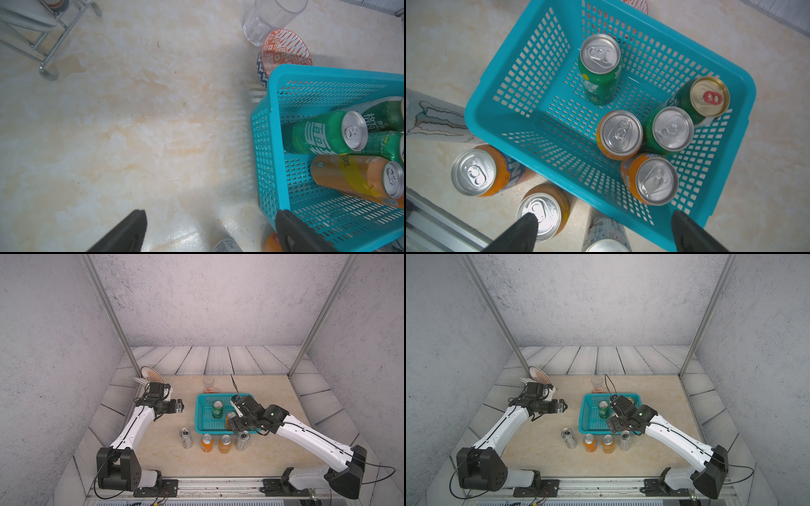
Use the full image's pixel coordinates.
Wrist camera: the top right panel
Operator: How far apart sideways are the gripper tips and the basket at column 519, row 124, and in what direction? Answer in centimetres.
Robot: 15.1 centimetres to the left.
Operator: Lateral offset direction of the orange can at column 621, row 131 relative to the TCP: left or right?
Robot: Right.
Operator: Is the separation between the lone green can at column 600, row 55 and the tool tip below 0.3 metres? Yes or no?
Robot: Yes.
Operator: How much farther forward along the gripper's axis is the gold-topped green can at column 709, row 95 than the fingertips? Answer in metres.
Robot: 0.127 metres.
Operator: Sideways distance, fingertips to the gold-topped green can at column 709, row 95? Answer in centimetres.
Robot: 13.7 centimetres to the right.
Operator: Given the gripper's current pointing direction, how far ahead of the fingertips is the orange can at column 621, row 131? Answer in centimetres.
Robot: 9.8 centimetres.
